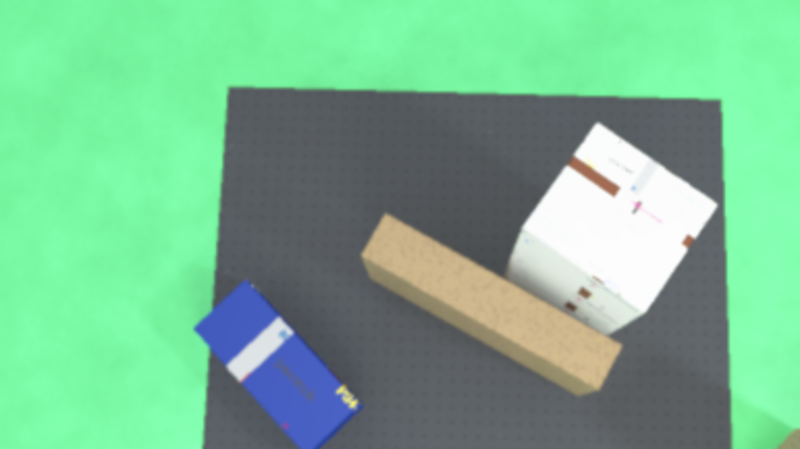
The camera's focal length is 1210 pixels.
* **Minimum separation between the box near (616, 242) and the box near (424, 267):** 0.5 centimeters
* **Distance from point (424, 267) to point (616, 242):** 16.1 centimeters
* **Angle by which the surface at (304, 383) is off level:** 0 deg
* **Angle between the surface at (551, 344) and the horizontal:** 1 deg
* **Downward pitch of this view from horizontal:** 80 deg
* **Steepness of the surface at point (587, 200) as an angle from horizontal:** 0 deg
